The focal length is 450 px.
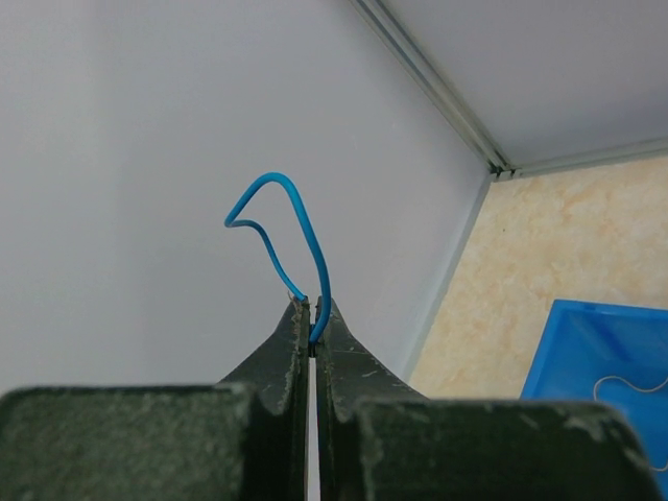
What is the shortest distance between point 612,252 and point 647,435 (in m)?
0.234

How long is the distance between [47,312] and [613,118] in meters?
0.793

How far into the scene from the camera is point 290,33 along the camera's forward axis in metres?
0.621

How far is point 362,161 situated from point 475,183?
275 millimetres

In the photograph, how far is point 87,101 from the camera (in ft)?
1.532

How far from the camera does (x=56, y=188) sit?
1.476ft

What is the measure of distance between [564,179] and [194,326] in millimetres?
591

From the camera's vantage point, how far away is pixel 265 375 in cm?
8.4

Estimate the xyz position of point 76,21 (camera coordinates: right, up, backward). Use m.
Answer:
(-0.273, 0.243, -0.462)

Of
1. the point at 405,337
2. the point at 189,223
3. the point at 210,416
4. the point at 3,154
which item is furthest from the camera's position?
the point at 405,337

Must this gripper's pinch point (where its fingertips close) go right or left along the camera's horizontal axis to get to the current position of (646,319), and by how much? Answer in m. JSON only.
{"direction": "right", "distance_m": 0.284}

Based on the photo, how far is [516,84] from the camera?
2.335 ft

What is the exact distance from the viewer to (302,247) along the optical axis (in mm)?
627

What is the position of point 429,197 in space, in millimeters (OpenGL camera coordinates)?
(163, 91, -784)

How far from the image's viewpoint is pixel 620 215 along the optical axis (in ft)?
2.004

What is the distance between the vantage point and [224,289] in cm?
55.9

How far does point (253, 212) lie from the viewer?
0.585m

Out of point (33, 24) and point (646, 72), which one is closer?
point (33, 24)

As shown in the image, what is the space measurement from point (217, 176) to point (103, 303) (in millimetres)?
198

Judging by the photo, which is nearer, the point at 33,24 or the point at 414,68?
the point at 33,24

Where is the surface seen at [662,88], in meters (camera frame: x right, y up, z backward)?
(0.437, 0.216, -0.615)

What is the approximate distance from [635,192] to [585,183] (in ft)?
0.247

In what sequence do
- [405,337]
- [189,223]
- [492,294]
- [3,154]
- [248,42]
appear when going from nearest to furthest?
[3,154] → [189,223] → [248,42] → [492,294] → [405,337]

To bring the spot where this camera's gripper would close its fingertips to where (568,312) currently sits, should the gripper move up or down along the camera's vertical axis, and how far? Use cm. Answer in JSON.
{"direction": "down", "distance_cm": 4.4}

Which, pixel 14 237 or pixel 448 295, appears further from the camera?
pixel 448 295

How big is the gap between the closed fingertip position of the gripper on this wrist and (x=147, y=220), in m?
0.414

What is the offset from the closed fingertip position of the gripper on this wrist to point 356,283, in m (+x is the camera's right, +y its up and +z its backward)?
(0.040, -0.030, -0.535)
